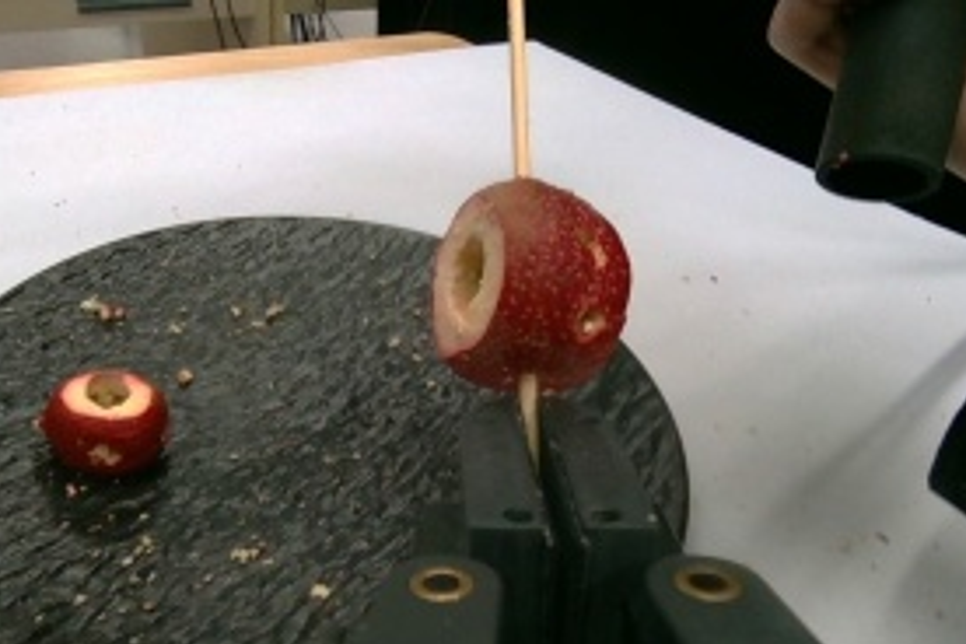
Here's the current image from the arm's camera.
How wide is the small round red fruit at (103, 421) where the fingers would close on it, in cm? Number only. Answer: 3.0
